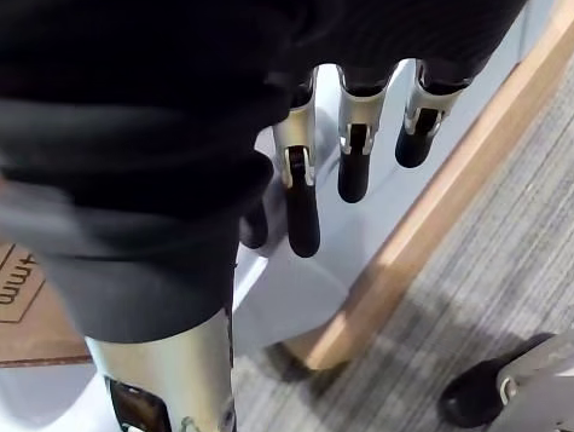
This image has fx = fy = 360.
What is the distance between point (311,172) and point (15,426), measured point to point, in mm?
200 mm

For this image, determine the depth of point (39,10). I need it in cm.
3.7 cm

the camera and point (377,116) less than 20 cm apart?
Yes

